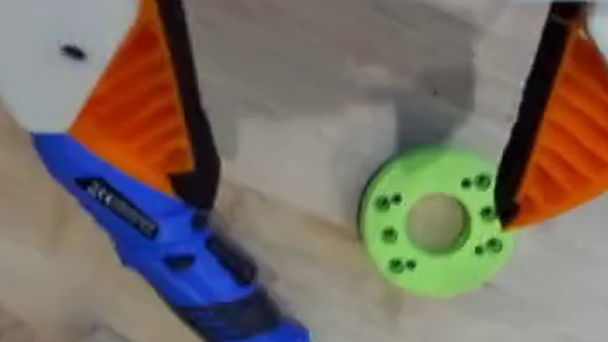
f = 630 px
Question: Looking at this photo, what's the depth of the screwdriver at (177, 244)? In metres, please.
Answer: Roughly 0.351 m

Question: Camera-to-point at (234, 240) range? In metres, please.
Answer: Roughly 0.387 m

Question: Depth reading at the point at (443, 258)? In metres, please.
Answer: Roughly 0.354 m

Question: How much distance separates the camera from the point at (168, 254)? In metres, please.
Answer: Roughly 0.352 m

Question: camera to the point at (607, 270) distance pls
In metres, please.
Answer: Roughly 0.363 m

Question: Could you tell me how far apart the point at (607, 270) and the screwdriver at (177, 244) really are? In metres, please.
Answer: Roughly 0.253 m

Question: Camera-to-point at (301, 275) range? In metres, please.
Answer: Roughly 0.385 m

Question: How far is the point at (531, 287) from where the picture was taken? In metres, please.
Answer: Roughly 0.369 m

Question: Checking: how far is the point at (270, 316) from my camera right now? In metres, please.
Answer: Roughly 0.365 m

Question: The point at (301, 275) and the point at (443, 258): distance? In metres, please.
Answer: Roughly 0.088 m

